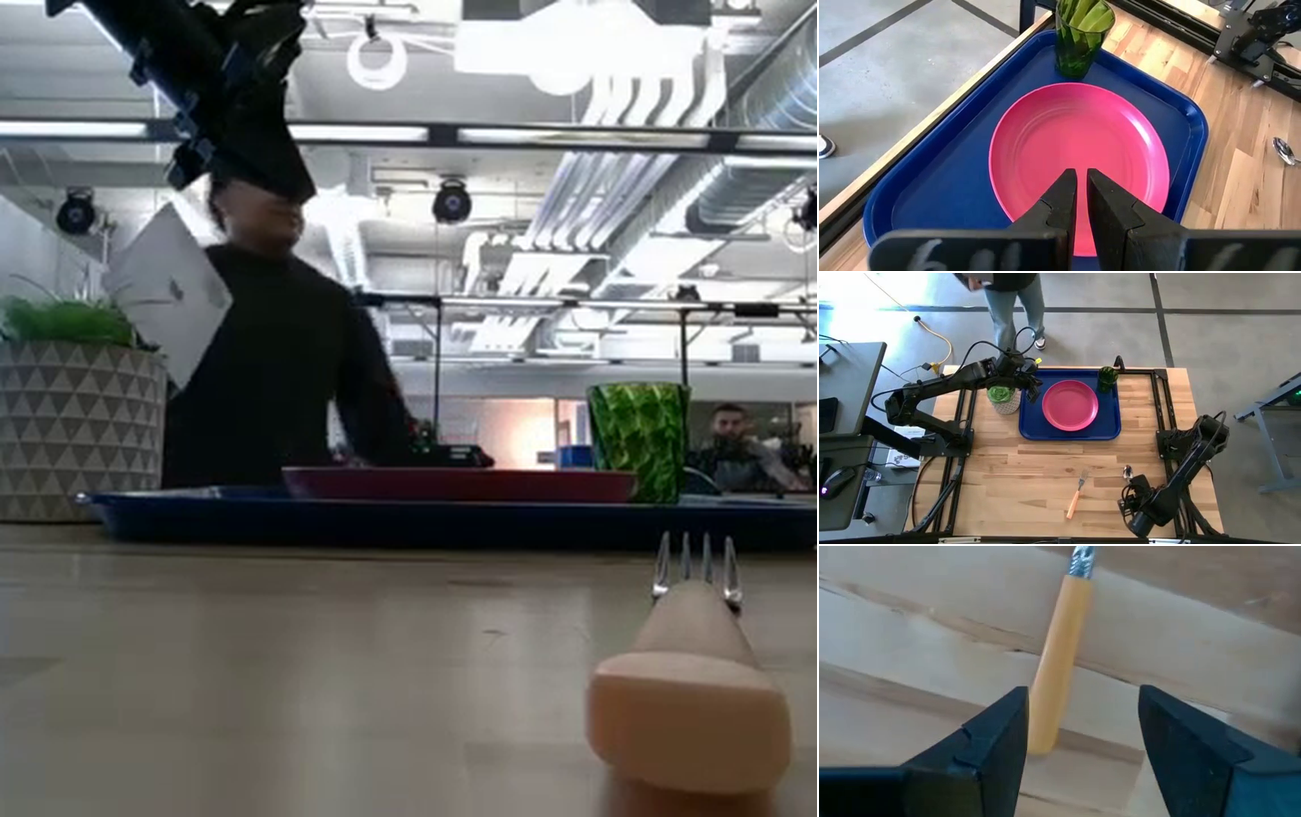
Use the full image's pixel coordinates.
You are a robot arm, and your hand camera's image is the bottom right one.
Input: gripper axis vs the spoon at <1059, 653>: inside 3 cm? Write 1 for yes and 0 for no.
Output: 1
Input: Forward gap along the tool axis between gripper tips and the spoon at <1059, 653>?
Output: 6 cm.
